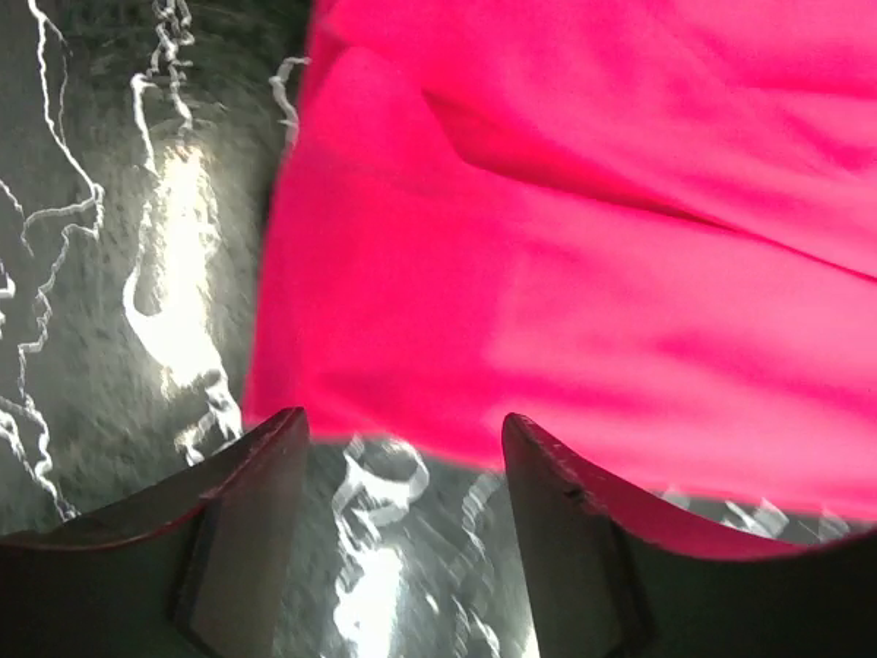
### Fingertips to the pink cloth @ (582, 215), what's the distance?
Estimated at 7.7 centimeters.

